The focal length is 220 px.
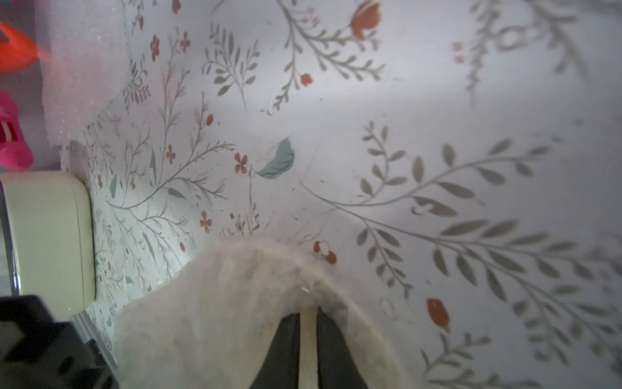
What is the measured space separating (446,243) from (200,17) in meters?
0.18

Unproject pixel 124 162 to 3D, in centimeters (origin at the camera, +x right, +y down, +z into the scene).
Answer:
(-19.6, -2.7, 23.2)

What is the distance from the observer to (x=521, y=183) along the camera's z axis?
0.204ft

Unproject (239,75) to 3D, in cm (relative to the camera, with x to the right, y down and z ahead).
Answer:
(-3.9, -6.0, 12.3)

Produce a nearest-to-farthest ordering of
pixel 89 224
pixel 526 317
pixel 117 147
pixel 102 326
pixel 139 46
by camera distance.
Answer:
1. pixel 526 317
2. pixel 139 46
3. pixel 117 147
4. pixel 89 224
5. pixel 102 326

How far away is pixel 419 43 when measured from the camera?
7.3 centimetres

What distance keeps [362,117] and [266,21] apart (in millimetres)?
70

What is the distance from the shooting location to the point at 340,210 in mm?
95

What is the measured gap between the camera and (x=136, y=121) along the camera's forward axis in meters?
0.20

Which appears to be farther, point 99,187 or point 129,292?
point 99,187

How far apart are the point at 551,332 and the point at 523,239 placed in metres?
0.03

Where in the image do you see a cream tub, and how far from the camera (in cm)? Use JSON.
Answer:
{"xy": [51, 235], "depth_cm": 28.1}

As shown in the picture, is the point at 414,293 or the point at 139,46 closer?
the point at 414,293

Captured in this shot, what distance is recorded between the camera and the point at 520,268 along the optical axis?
0.06 meters

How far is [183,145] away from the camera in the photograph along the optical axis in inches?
6.36

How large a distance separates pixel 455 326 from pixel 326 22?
0.12m

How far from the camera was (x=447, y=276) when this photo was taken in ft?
0.24

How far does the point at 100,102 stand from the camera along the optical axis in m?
0.24
